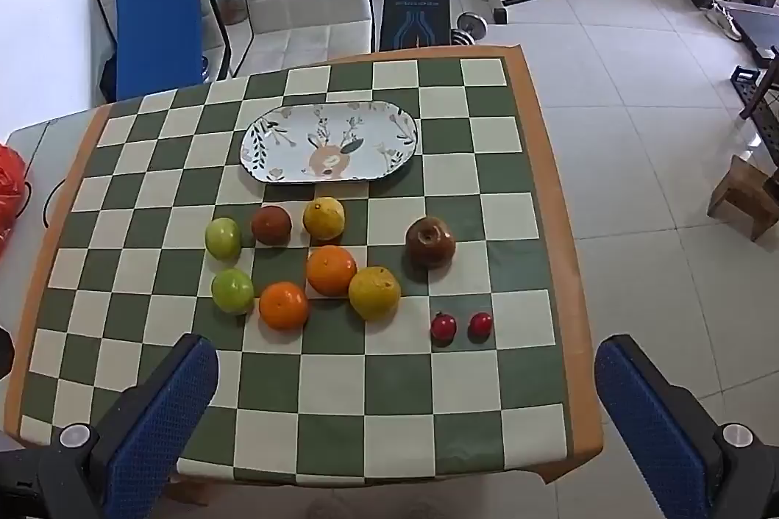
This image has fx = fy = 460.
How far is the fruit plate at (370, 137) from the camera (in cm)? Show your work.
Physical span ≈ 28.4 cm
Opposite edges: (241, 146), (418, 138)
Span in pixels = √((418 − 241)² + (146 − 138)²) = 177 px
Depth = focal length × physical span ÷ span in pixels = 460 × 28.4 ÷ 177 = 73.8 cm
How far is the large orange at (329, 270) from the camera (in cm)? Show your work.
Physical span ≈ 6.3 cm
Opposite edges: (319, 292), (341, 247)
Span in pixels = √((341 − 319)² + (292 − 247)²) = 50 px
Depth = focal length × physical span ÷ span in pixels = 460 × 6.3 ÷ 50 = 58.0 cm
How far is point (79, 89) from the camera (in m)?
1.121
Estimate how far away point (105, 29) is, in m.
1.232
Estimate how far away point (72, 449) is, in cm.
6.3
